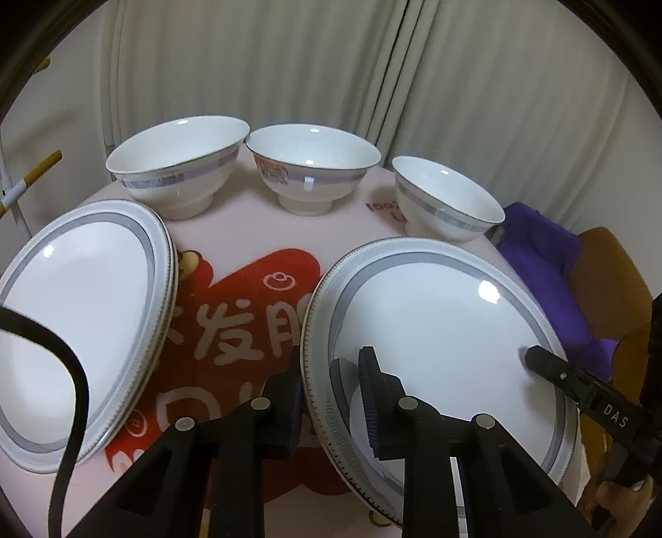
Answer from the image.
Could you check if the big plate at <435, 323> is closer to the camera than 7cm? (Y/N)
N
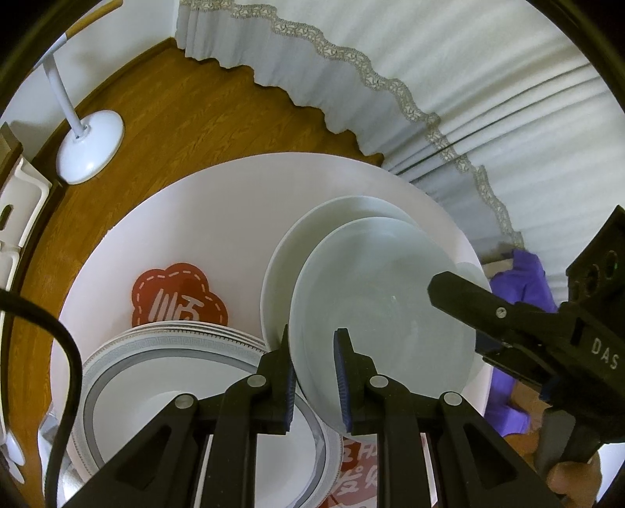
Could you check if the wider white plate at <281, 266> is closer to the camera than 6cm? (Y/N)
N
